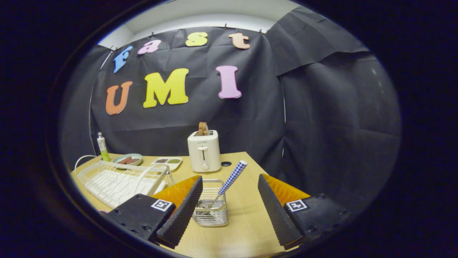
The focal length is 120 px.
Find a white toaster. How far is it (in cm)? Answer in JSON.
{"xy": [204, 152], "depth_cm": 41.2}
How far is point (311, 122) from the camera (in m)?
0.56
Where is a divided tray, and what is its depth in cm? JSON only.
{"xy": [166, 162], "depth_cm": 51.6}
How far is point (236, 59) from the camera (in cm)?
73.7
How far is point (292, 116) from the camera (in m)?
0.73
